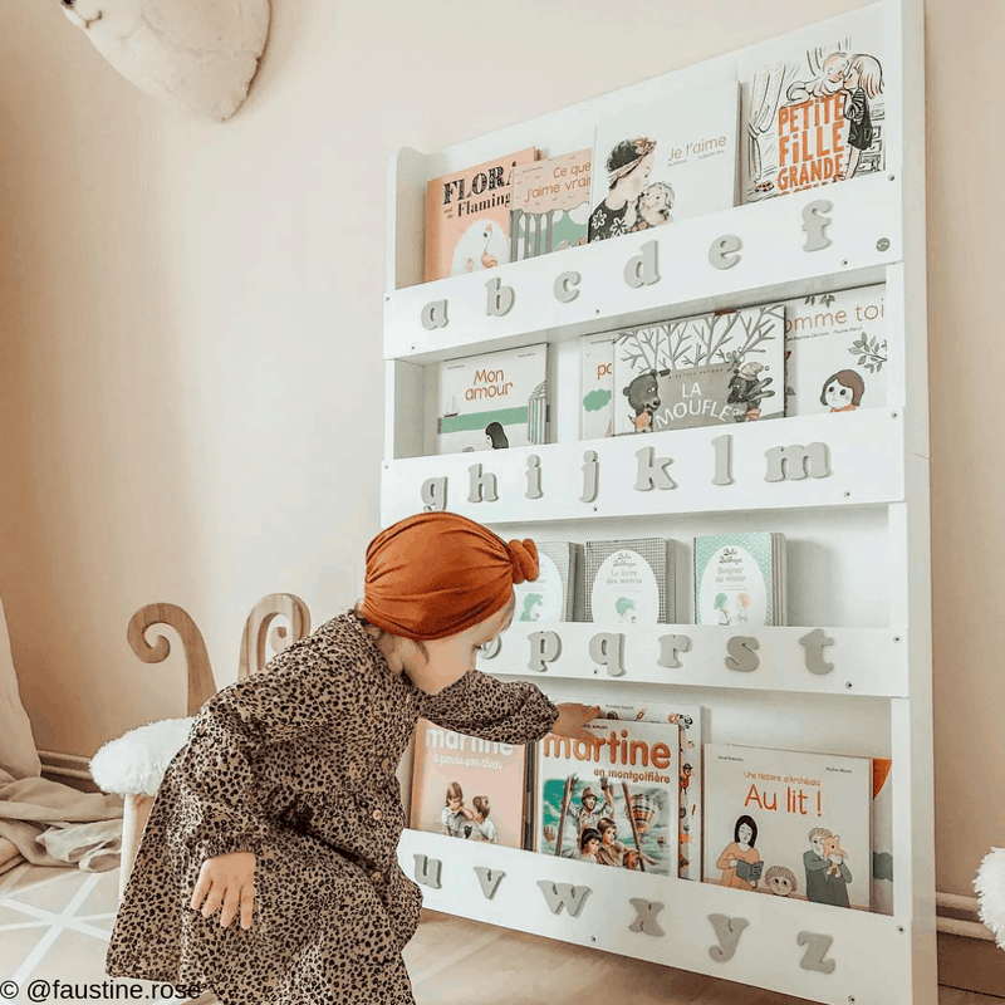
Q: How far does the bookshelf shelf at [691, 472] extend at its longest? Answer in feet.
A: 2.3
Q: The children's book at [700, 371] is how far from the bookshelf shelf at [691, 472]? Answer in feet.
A: 0.5
Q: Which is largest, the letter m or the children's book at [700, 371]?
A: children's book
Q: The letter m at [797, 462] to the white fluffy cushion at [140, 758], how far? Answer in feet.
A: 3.4
